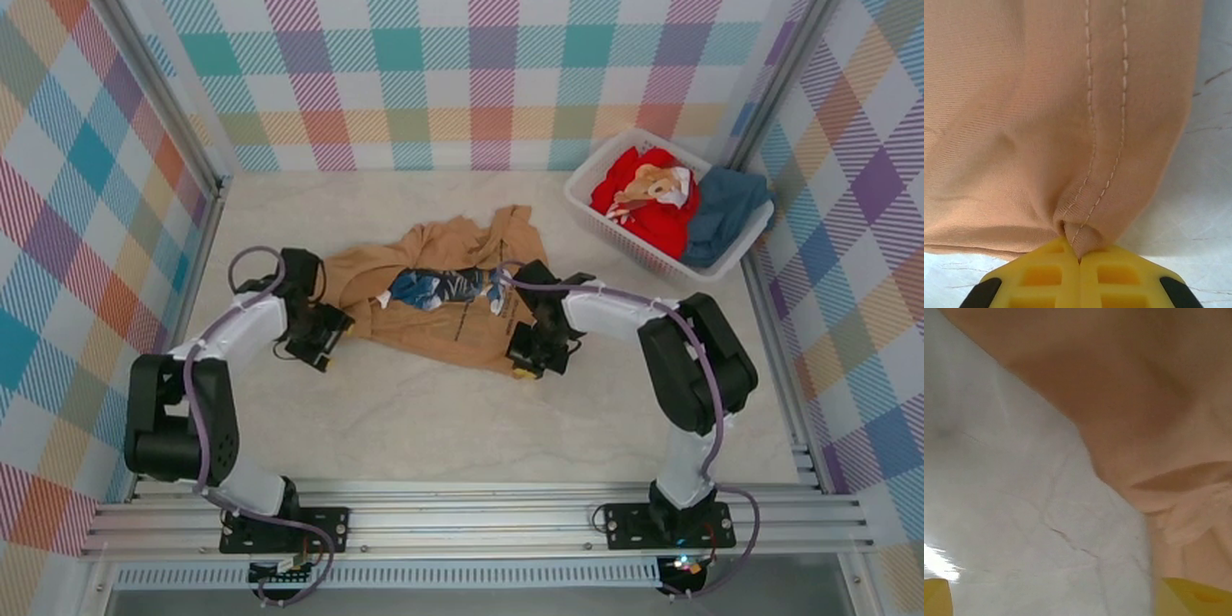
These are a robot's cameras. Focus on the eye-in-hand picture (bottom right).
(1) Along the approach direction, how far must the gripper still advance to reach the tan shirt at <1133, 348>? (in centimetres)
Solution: About 3.7 centimetres.
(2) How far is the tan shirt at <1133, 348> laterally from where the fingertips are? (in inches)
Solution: It's 0.9 inches right.
